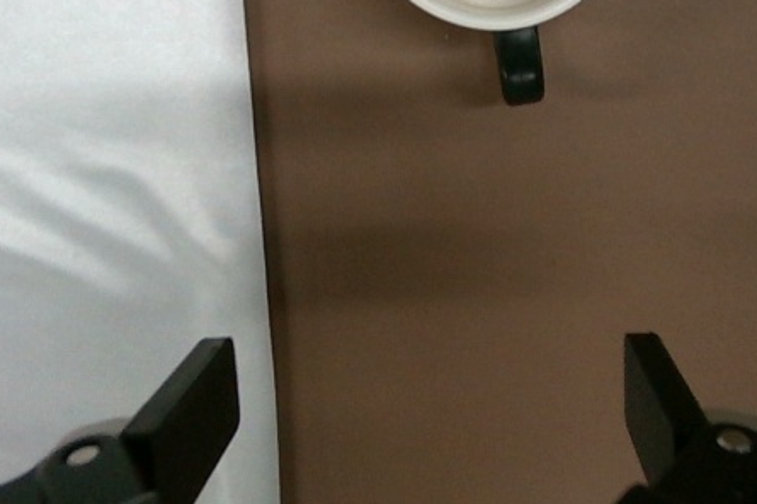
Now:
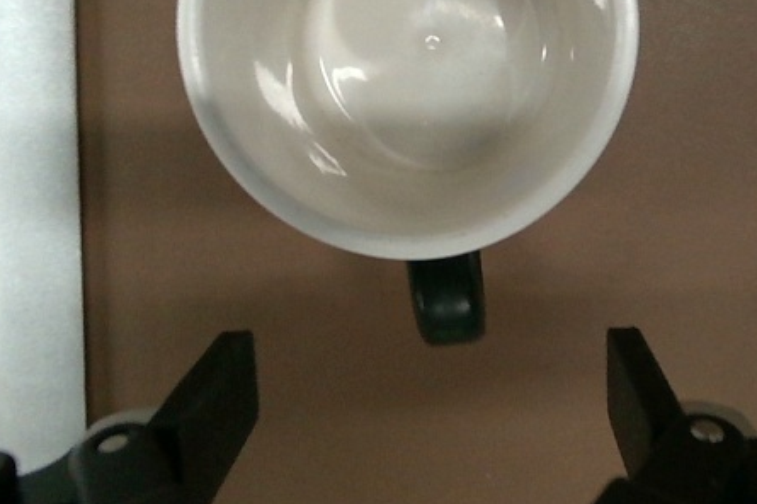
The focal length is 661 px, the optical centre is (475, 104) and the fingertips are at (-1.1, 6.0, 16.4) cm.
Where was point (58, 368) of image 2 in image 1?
[241, 153]
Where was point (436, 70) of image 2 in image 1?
out of view
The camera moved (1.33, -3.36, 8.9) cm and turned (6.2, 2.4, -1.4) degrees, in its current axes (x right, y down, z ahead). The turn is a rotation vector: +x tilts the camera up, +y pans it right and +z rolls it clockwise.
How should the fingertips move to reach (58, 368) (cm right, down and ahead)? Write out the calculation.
Match in image 1: (241, 153)
Lens distortion: small
Corrected for the turn = (241, 153) rotated by (-6.2, -2.4, 1.4) degrees = (204, 221)
Disparity in y = 221 - 368 = -147 px
Pixels from centre = 221 - 104 = 117 px
Depth = (focal length * move down - pixels from centre * move ahead) / disparity = (661 * (-3.36) - 117 * 8.9) / (-147) = (-2220.96 - 1041.3) / (-147) = -3262.26 / (-147) = 22.2 cm
Right of the camera: about -14.2 cm
Down from the camera: about 9.0 cm
Offset = (right, down, depth) - fingertips = (-14.2, 9.0, 22.2) - (-1.1, 6.0, 16.4) = (-13.1, 3.0, 5.8) cm
Is that point where the fingertips would close? no
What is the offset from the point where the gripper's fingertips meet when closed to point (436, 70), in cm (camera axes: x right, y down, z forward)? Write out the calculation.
Match in image 1: out of view, so can't triangulate
Estimated depth: about 22.0 cm
Right of the camera = (x - centre x) * depth / focal length = (436 - 475) * 22.0 / 661 = -1.3 cm
Down from the camera = (y - centre y) * depth / focal length = (70 - 104) * 22.0 / 661 = -1.1 cm
Offset = (right, down, depth) - fingertips = (-1.3, -1.1, 22.0) - (-1.1, 6.0, 16.4) = (-0.2, -7.1, 5.6) cm
Is that point where the fingertips would close? no
